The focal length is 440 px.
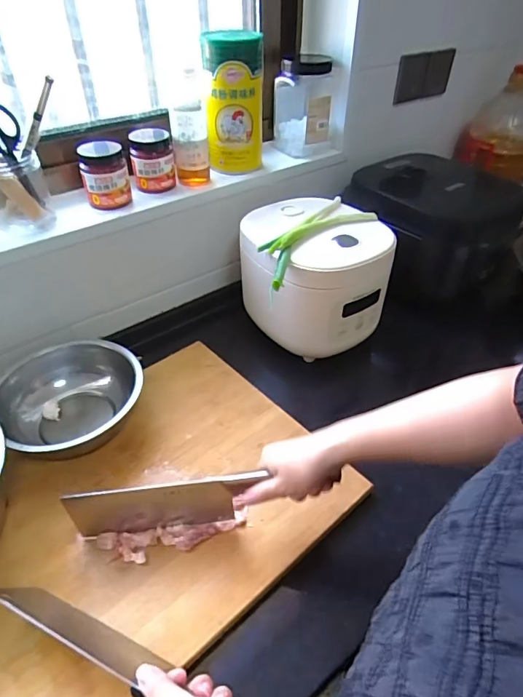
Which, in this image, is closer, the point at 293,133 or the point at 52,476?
the point at 52,476

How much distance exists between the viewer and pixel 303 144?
32.88 inches

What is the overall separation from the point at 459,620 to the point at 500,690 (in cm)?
3.1

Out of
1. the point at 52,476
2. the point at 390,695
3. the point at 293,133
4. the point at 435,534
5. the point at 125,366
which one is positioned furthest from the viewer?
the point at 293,133

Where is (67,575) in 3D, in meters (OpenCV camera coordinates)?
(-0.214, 0.251, 0.489)

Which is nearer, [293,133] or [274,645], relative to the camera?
[274,645]

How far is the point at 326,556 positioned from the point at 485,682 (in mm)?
378

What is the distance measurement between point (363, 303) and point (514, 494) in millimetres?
495

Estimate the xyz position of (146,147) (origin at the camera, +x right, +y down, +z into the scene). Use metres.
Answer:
(-0.179, -0.314, 0.692)

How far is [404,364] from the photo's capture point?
33.79 inches

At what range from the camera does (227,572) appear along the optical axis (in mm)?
491

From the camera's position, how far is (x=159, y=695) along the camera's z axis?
1.072 ft

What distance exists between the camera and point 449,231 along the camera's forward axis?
2.503 ft

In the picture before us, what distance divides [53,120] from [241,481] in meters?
1.930

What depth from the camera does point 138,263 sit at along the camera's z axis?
75.0cm

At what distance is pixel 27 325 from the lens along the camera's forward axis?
718mm

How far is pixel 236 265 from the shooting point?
0.877 meters

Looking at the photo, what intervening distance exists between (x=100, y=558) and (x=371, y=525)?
0.320 meters

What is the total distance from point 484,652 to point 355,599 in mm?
339

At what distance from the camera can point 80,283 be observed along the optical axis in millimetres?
721

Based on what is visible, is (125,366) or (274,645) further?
(125,366)

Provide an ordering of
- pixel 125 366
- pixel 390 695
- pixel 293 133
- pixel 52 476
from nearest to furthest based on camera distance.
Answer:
pixel 390 695, pixel 52 476, pixel 125 366, pixel 293 133

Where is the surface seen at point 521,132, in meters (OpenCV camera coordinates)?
(0.616, -0.513, 1.054)
